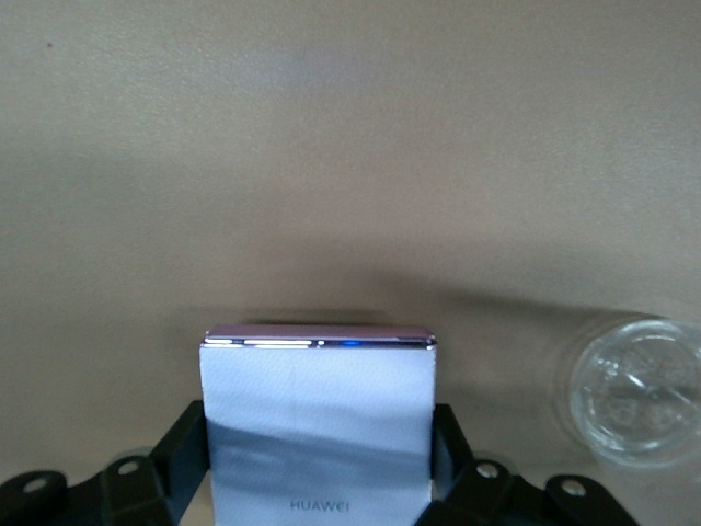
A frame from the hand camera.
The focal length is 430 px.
Prompt: Where in the image can you see a phone?
Response: column 318, row 422

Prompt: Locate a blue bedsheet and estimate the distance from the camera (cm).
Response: Not found

